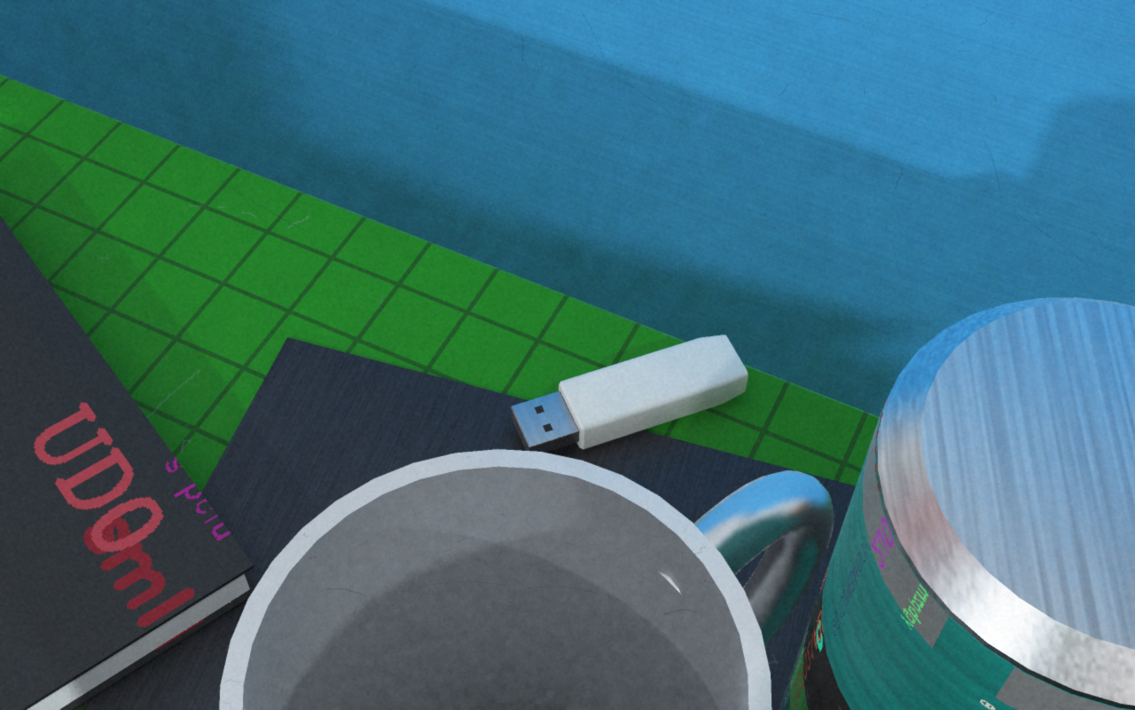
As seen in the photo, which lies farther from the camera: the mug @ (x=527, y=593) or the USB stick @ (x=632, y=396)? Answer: the USB stick
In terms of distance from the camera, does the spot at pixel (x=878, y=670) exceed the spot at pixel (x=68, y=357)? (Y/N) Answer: N
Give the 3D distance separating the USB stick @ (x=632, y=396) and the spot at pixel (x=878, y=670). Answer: 5.8 inches
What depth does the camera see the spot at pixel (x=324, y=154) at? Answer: 25.8 inches
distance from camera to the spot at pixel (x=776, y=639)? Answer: 11.0 inches
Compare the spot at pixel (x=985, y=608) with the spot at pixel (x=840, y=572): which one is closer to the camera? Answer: the spot at pixel (x=985, y=608)
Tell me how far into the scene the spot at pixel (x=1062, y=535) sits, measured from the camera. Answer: 5.6 inches
